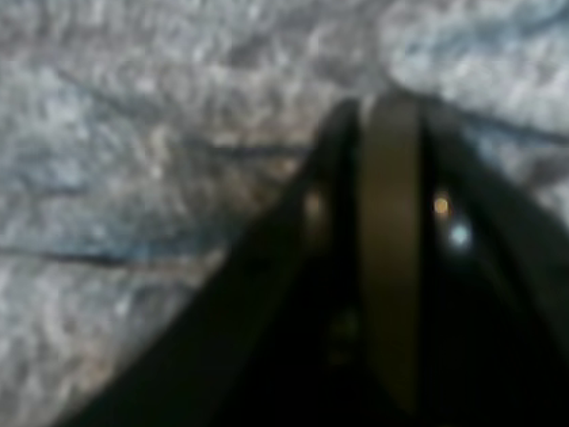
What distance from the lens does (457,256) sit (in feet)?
0.289

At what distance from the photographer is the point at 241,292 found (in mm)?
81

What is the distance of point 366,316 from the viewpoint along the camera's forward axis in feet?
0.310

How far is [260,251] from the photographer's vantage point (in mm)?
86

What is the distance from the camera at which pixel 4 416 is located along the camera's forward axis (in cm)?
13.6

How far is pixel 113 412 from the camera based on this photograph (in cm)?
6.7

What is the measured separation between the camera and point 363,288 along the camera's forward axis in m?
0.094
